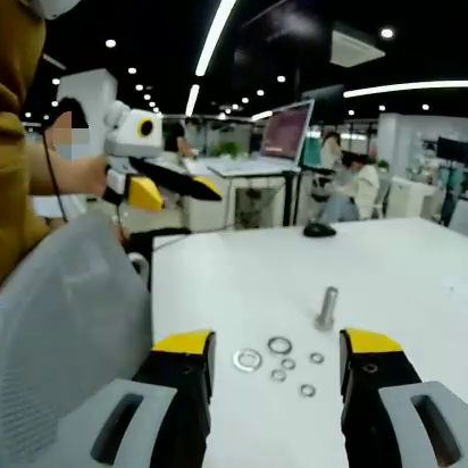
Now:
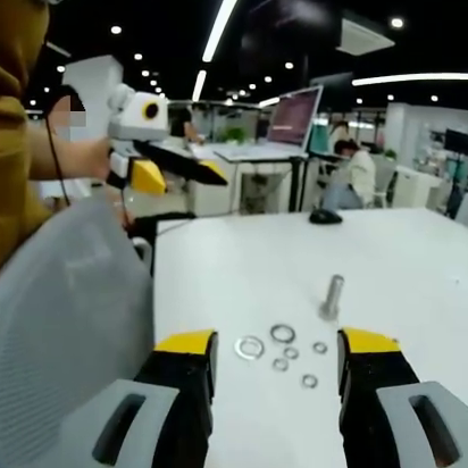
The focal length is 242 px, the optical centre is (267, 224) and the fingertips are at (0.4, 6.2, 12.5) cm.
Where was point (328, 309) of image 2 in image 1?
[324, 320]
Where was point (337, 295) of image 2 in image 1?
[332, 307]
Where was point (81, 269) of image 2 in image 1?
[78, 284]
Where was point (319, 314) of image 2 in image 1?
[315, 325]
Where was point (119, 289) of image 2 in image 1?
[117, 303]
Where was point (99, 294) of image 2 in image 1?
[97, 308]
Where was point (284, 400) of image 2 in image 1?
[283, 409]
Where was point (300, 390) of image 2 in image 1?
[298, 399]
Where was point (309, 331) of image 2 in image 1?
[306, 342]
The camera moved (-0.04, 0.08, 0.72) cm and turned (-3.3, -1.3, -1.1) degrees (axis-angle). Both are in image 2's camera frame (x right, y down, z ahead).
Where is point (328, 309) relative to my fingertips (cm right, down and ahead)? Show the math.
In image 1: (324, 320)
Lens distortion: small
Without the rotation = (324, 320) rotated by (3.3, 1.3, 1.1) degrees = (327, 306)
Shift in y = 306 - 309 = -3 px, too small to triangulate
Estimated depth ~ 32.0 cm
Right of the camera ~ 8.6 cm
Down from the camera ~ 12.0 cm
From the fingertips = (right, down, depth) - fingertips = (8.6, 12.0, 32.0) - (0.4, 6.2, 12.5) = (8.2, 5.8, 19.5) cm
Between the fingers? no
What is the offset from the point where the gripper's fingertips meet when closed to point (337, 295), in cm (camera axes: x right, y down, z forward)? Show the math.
In image 1: (332, 307)
Lens distortion: small
Without the rotation = (332, 307) rotated by (3.3, 1.3, 1.1) degrees = (335, 293)
Shift in x = 335 - 337 = -2 px, too small to triangulate
Estimated depth ~ 31.2 cm
Right of the camera ~ 9.6 cm
Down from the camera ~ 9.8 cm
From the fingertips = (right, down, depth) - fingertips = (9.6, 9.8, 31.2) - (0.4, 6.2, 12.5) = (9.2, 3.6, 18.7) cm
Between the fingers? no
